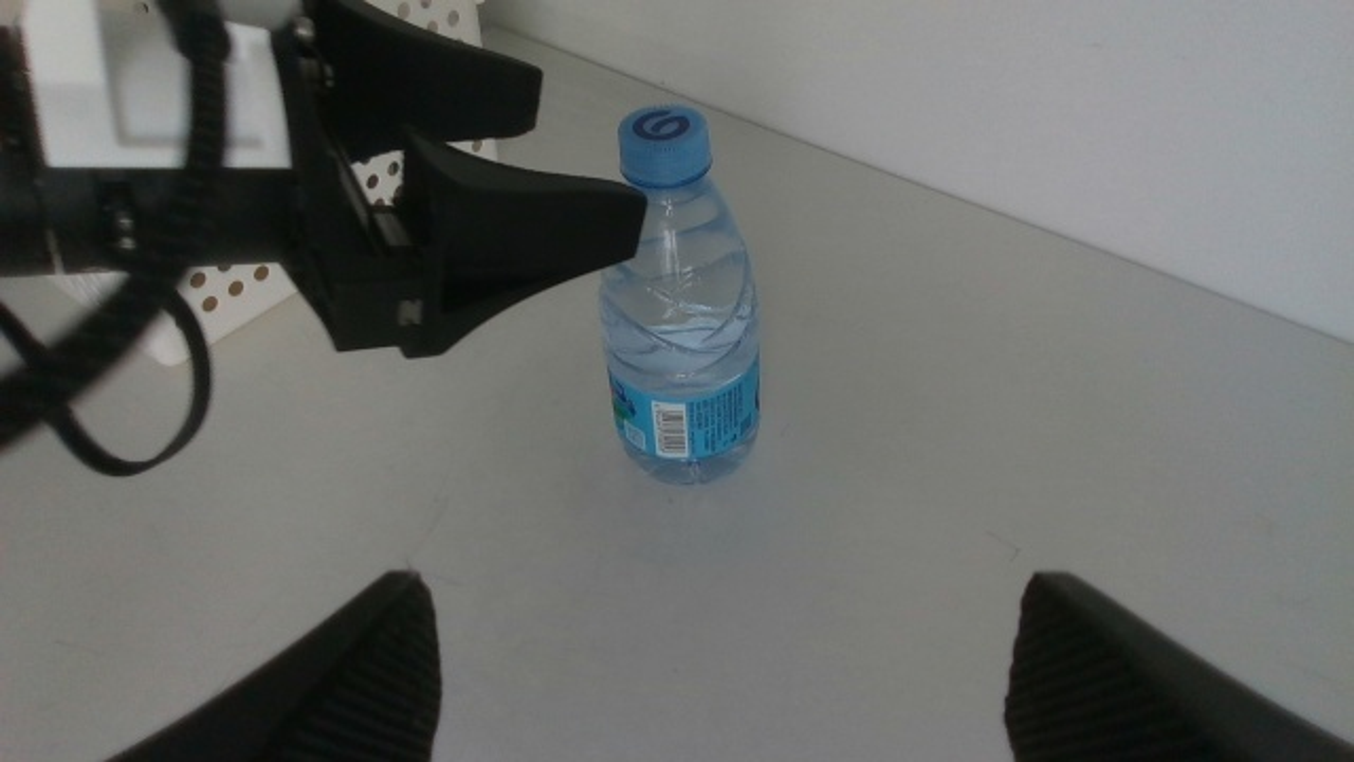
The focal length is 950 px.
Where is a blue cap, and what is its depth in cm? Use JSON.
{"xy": [665, 130], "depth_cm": 33.0}
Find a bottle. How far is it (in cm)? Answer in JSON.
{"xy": [680, 295], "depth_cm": 35.5}
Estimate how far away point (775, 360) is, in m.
0.496
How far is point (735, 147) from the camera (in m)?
0.645
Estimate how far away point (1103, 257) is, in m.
0.532
